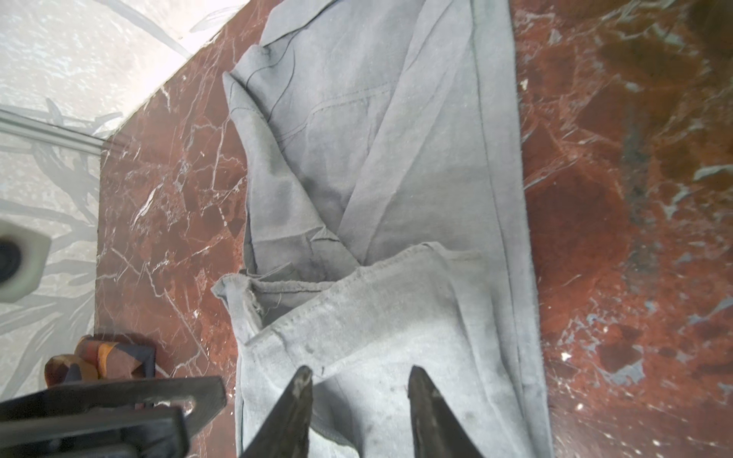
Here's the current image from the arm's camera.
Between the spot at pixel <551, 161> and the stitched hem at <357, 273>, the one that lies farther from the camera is the spot at pixel <551, 161>.
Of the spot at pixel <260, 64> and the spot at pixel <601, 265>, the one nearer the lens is the spot at pixel <601, 265>.
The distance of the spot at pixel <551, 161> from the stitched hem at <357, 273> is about 0.136 m.
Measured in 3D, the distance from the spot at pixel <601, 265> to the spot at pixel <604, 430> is 0.082 m.
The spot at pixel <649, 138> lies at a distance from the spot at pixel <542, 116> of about 0.051 m.
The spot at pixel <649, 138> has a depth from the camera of 0.137 m.
